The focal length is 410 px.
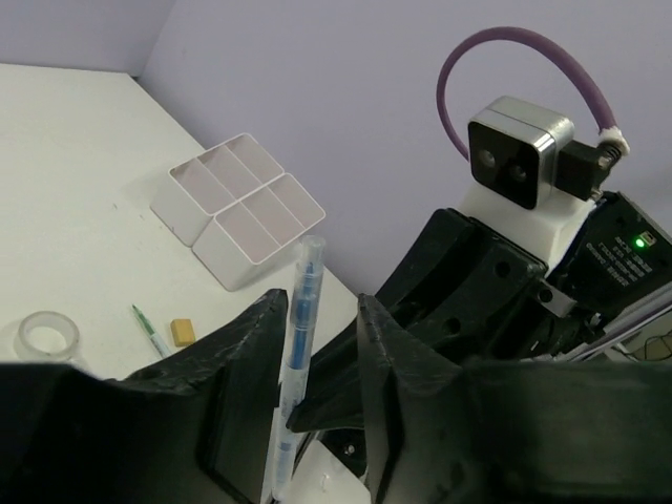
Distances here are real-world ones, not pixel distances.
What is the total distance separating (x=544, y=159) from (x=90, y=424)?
18.2 centimetres

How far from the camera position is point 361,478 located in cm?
52.4

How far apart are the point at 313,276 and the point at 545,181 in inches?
4.57

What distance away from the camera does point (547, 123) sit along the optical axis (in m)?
0.17

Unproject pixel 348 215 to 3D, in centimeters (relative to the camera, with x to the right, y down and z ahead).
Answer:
(2.4, -7.9, 81.3)

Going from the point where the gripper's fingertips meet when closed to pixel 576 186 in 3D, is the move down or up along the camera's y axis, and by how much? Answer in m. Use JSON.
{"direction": "up", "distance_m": 0.047}

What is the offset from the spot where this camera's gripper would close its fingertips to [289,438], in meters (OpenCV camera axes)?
(-0.015, 0.064, 0.032)

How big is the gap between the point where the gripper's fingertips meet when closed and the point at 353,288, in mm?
716

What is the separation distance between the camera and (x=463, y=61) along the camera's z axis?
0.65 meters

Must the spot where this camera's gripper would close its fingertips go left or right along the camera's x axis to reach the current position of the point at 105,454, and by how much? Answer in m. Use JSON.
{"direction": "left", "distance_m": 0.019}

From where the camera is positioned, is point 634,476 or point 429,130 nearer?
point 634,476

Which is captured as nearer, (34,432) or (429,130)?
(34,432)

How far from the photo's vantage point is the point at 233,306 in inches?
23.21

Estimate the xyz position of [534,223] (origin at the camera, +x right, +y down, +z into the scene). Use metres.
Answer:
(0.094, -0.015, 0.194)

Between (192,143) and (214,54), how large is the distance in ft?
0.58

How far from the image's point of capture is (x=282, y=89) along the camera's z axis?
0.77 metres

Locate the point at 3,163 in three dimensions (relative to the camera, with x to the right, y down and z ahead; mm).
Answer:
(-407, -113, 499)

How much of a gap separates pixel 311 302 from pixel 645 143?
26.86 inches

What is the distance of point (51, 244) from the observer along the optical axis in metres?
0.47

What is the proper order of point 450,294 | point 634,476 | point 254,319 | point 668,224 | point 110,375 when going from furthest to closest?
point 668,224, point 110,375, point 450,294, point 254,319, point 634,476

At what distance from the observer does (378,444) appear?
8.2 cm

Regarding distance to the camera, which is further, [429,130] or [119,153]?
[429,130]

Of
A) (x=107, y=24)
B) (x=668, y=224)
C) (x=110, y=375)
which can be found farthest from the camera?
(x=107, y=24)

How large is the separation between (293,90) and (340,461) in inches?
24.59

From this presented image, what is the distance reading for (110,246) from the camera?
518mm

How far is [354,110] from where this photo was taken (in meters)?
0.74
